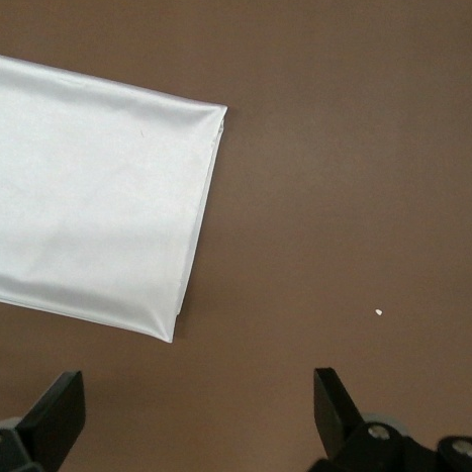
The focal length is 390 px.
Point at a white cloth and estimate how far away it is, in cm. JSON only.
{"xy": [54, 184], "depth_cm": 56.8}
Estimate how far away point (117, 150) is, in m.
0.563
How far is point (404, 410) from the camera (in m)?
0.603
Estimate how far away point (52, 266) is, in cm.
57.7
